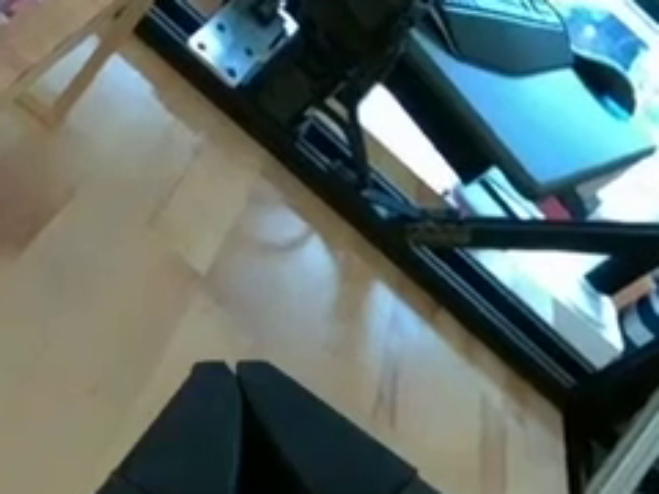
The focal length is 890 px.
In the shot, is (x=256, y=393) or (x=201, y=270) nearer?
(x=256, y=393)

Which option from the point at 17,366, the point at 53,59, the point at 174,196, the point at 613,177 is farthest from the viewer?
the point at 613,177

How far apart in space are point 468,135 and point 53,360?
596 millimetres

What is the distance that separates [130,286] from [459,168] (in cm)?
51.9

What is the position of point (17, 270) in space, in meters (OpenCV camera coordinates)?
(-0.159, 0.012, 0.435)

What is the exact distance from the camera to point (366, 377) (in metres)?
0.609

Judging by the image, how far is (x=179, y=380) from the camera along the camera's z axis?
0.473m

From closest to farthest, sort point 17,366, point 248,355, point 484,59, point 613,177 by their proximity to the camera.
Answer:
point 17,366
point 248,355
point 484,59
point 613,177

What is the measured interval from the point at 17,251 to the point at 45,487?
132 millimetres

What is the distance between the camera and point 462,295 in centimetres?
75.4

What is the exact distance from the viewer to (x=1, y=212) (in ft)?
1.482

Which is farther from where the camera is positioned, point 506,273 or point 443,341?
point 506,273

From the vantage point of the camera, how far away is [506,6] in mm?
1143

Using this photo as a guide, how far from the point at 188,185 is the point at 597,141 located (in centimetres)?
70.3

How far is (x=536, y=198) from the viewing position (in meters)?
0.928

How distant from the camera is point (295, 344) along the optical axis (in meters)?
0.575

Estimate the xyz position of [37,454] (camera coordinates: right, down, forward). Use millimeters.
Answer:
(-129, 92, 376)

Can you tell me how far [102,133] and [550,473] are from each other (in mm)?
418

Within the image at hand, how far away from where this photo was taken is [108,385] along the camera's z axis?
433mm

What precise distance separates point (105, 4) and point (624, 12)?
11.676 ft

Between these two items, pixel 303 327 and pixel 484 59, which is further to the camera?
pixel 484 59

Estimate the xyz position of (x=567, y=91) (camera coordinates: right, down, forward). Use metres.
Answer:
(0.294, -0.198, 1.218)

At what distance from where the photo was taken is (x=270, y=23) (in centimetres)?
79.7
